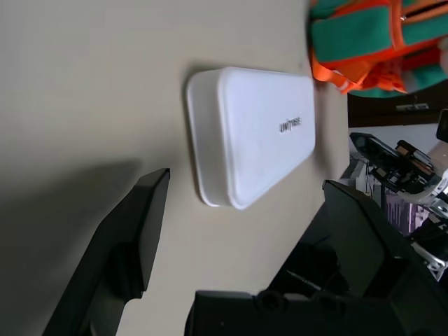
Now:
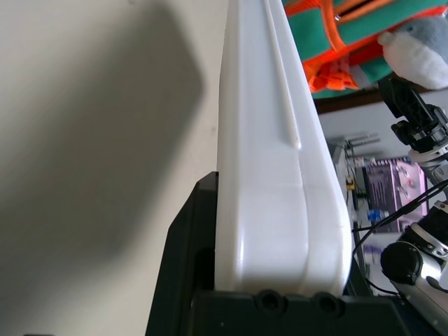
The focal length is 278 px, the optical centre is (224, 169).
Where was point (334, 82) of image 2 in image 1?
[385, 82]
